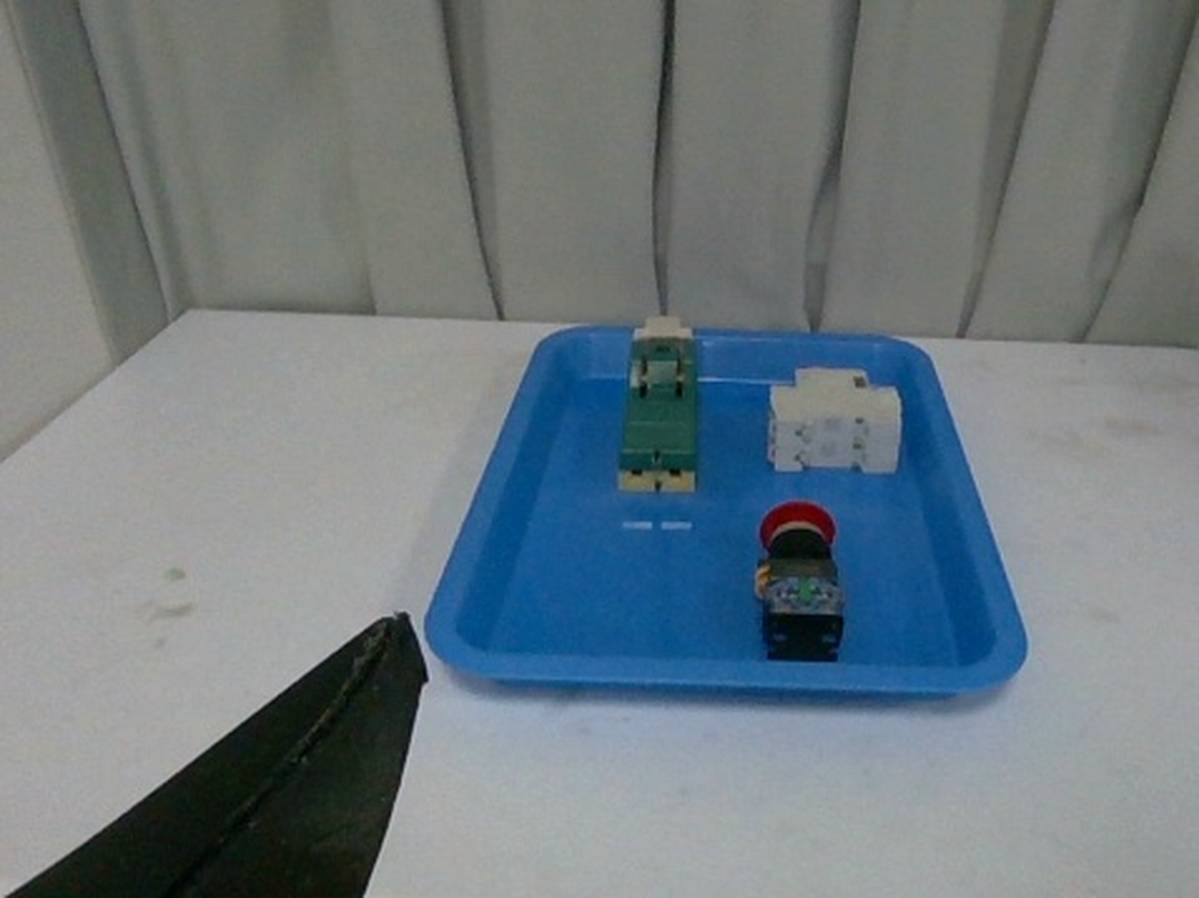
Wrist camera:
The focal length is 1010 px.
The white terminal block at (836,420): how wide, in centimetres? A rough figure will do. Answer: 7 cm.
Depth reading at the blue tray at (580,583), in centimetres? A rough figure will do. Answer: 50 cm.
